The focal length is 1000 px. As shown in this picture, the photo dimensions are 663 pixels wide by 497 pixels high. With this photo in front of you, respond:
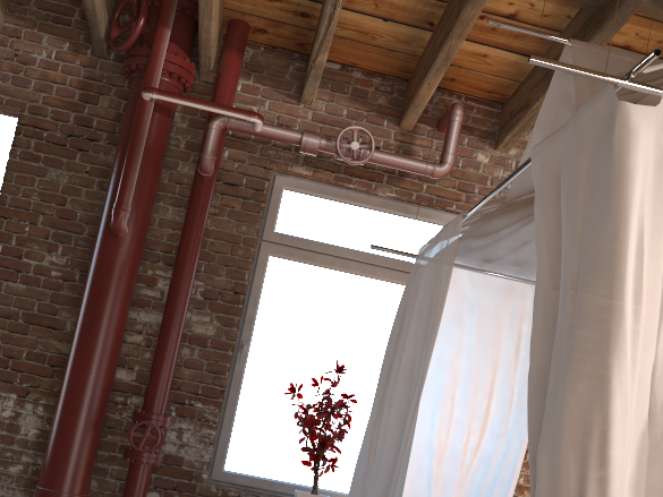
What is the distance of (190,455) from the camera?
212 inches

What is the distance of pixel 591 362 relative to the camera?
7.03 ft

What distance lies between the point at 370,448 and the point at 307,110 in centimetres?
242

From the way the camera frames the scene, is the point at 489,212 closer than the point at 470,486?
Yes

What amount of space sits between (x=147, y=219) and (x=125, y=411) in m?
1.05

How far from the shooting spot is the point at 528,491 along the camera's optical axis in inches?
220

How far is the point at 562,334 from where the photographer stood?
2320 millimetres

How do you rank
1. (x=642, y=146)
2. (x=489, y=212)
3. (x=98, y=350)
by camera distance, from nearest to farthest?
(x=642, y=146), (x=489, y=212), (x=98, y=350)

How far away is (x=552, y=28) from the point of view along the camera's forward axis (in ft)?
16.5

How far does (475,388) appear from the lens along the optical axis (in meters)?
4.36

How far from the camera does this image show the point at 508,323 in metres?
4.41

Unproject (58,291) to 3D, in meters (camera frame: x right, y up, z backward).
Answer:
(-1.48, -0.24, -5.48)

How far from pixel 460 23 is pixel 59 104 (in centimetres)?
235

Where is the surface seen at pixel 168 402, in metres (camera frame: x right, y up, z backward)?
(-0.89, -0.84, -5.44)

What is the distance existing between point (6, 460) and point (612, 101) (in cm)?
408

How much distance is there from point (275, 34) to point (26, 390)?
2371 millimetres

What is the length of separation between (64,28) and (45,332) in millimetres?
1696

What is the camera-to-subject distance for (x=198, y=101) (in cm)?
518

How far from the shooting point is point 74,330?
523cm

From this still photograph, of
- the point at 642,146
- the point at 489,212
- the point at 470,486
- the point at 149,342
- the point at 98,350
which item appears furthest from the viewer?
the point at 149,342

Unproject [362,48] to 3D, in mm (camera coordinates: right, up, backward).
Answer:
(166, 1099, -5654)

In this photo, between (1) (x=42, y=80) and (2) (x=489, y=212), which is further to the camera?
(1) (x=42, y=80)
